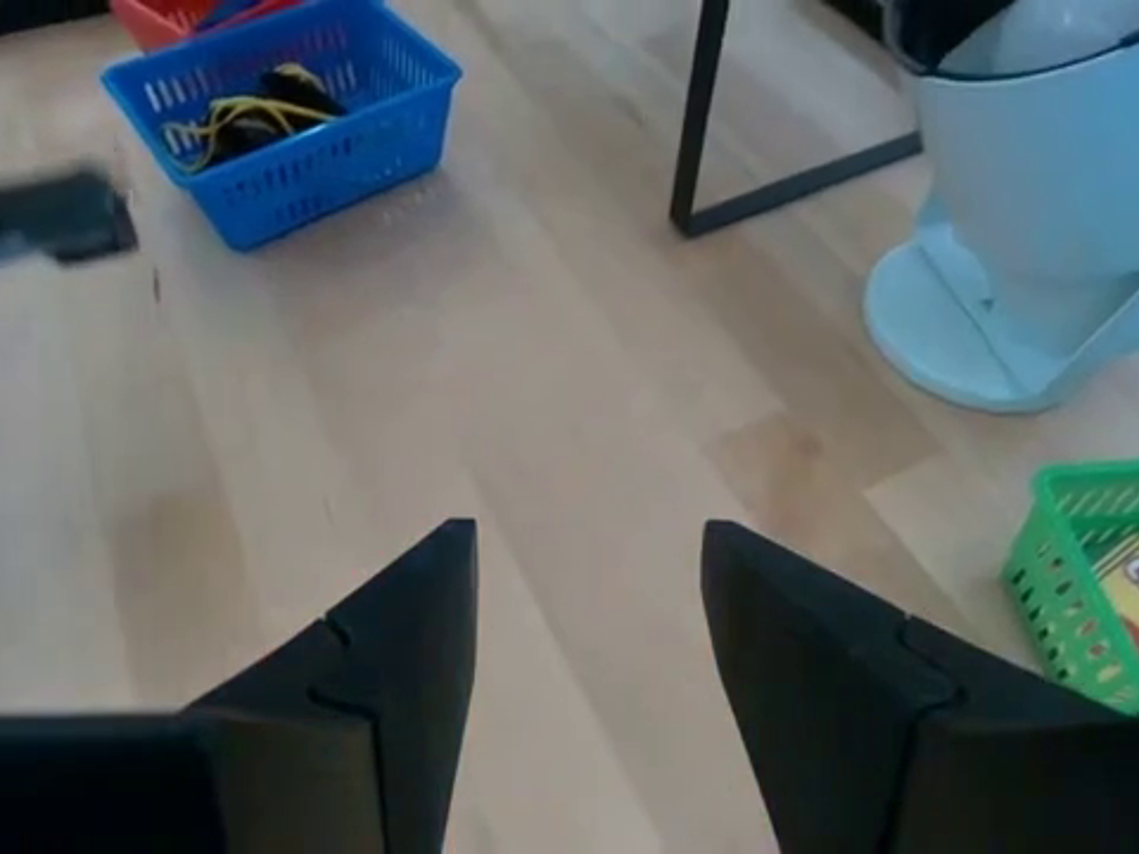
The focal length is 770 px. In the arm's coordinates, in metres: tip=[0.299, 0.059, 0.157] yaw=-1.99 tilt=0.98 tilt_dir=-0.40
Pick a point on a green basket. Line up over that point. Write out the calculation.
Green basket: pixel (1104, 501)
Spot straight below the gripper: (576, 791)
Error right in the image: about 0.186 m
Error up in the image: about 0.085 m
Image right, in the arm's axes = (cos(yaw), sin(yaw)) = (cos(-1.99), sin(-1.99)) = (-0.407, -0.913)
Image up, in the arm's axes = (-sin(yaw), cos(yaw)) = (0.913, -0.407)
Move = error right * image right + error up * image up = 0.186 * (-0.407, -0.913) + 0.085 * (0.913, -0.407) = (0.002, -0.204) m
New position = tip + move = (0.299, 0.059) + (0.002, -0.204) = (0.301, -0.145) m
Distance to move = sqrt(0.002^2 + (-0.204)^2) = 0.204 m
Lined up before the move (within 0.02 m)? 0.204 >= 0.02, so no
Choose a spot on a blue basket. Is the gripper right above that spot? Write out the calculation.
Blue basket: pixel (271, 190)
Spot straight below the gripper: (576, 791)
Error right in the image: about -0.141 m
Error up in the image: about 0.260 m
Image right, in the arm's axes = (cos(yaw), sin(yaw)) = (cos(-1.99), sin(-1.99)) = (-0.407, -0.913)
Image up, in the arm's axes = (-sin(yaw), cos(yaw)) = (0.913, -0.407)
Move = error right * image right + error up * image up = -0.141 * (-0.407, -0.913) + 0.260 * (0.913, -0.407) = (0.295, 0.023) m
New position = tip + move = (0.299, 0.059) + (0.295, 0.023) = (0.594, 0.082) m
Distance to move = sqrt(0.295^2 + 0.023^2) = 0.296 m
Lined up (within 0.02 m)? 0.296 >= 0.02, so no
